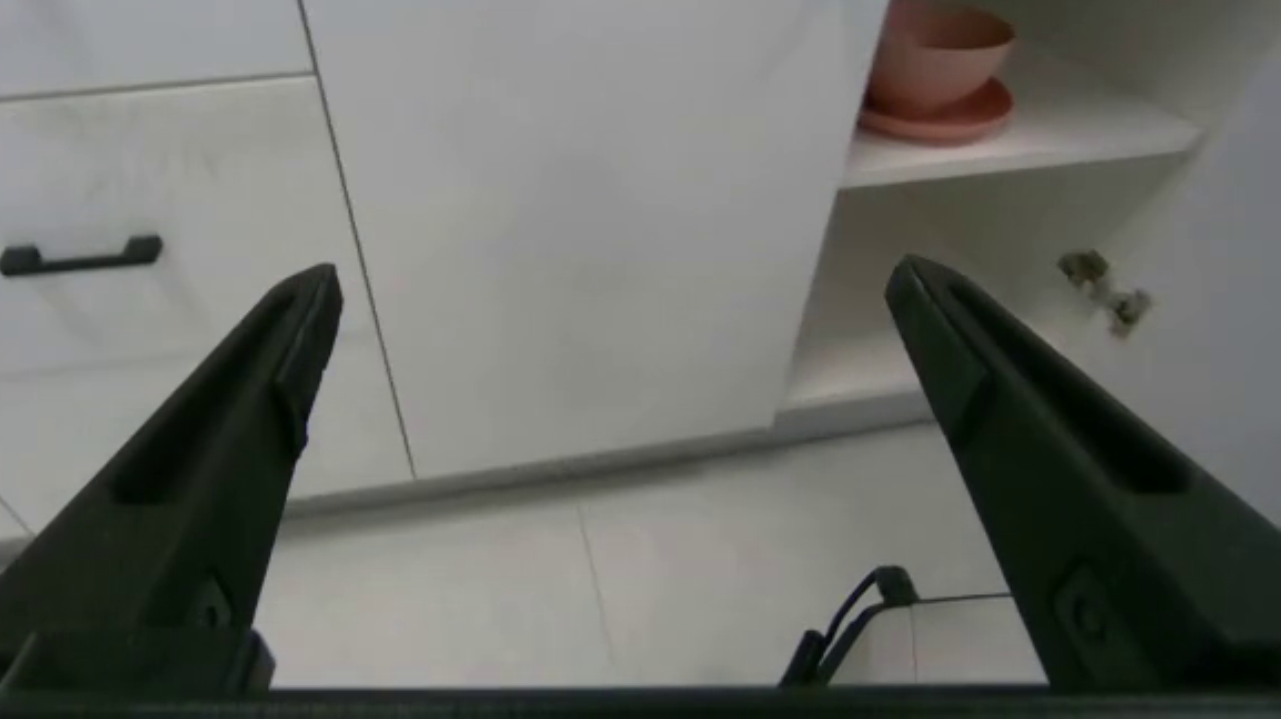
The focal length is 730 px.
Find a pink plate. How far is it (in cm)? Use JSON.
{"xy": [953, 127], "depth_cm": 64.9}
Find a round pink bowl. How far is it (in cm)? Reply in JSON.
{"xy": [929, 74], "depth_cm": 63.8}
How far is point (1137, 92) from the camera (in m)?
0.723
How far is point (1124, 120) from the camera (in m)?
0.688
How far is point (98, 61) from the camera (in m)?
0.438
